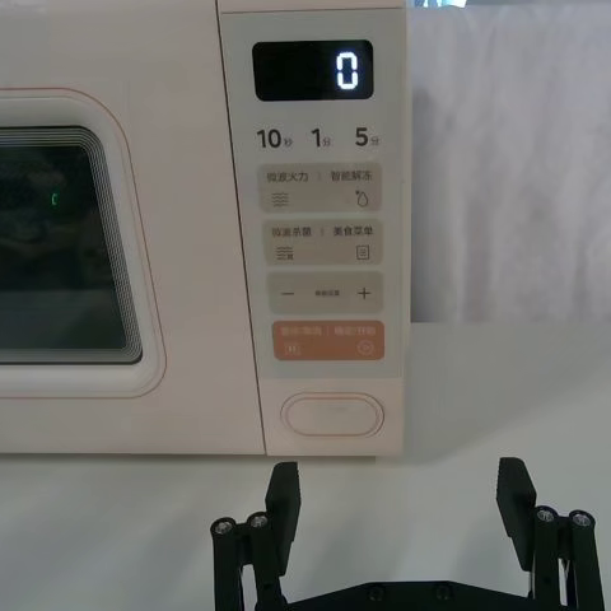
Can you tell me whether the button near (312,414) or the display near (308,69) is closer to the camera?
the display
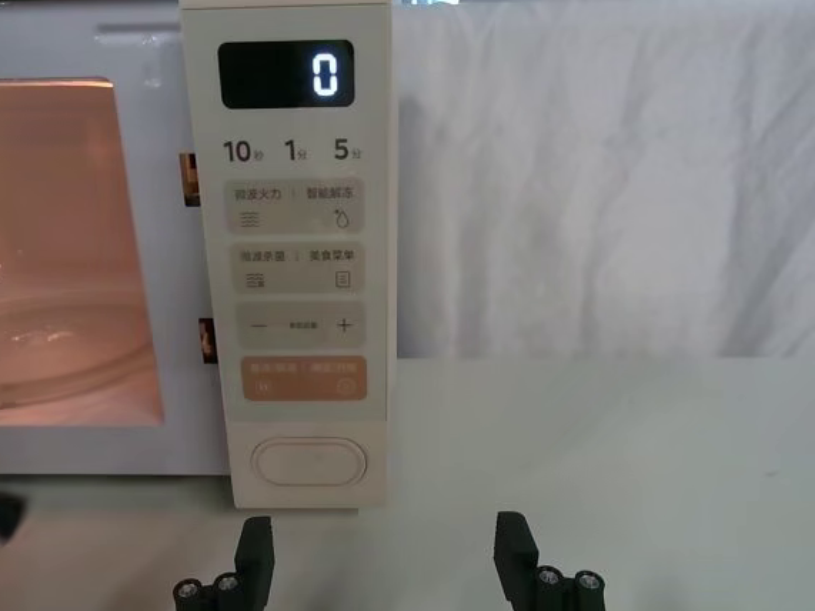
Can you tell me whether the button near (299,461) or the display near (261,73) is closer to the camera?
the display
